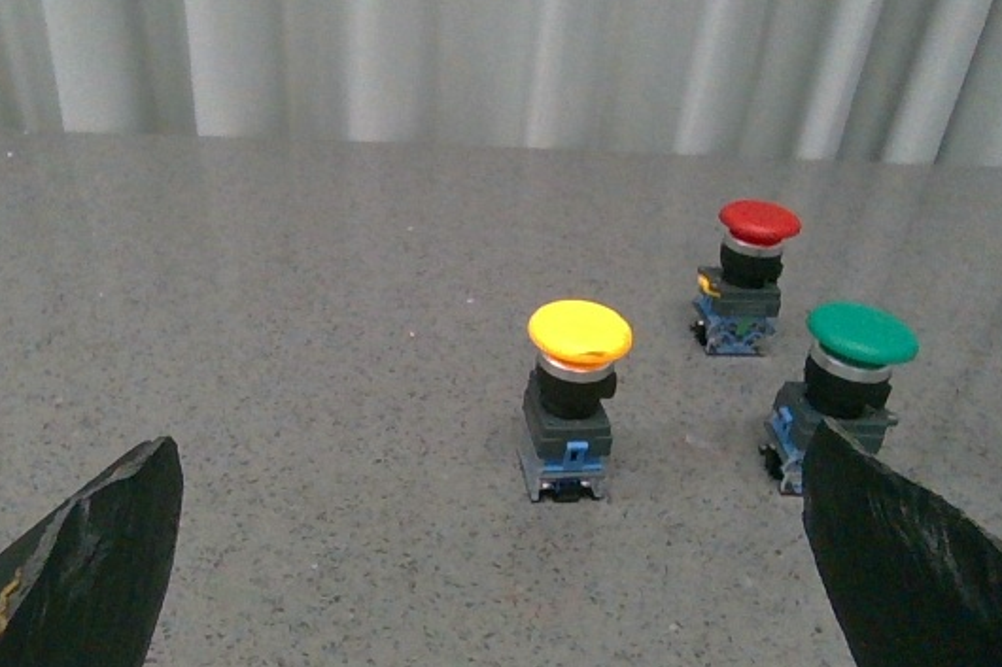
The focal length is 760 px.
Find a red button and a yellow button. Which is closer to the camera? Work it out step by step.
Red button: at (760, 223), depth: about 36.3 cm
Yellow button: at (581, 333), depth: about 28.1 cm
Depths: 28.1 < 36.3
Closer: yellow button
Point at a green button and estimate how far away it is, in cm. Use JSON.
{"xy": [866, 337], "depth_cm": 27.7}
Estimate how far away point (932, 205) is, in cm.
59.8
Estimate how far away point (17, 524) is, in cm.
28.8
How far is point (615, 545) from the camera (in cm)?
28.6
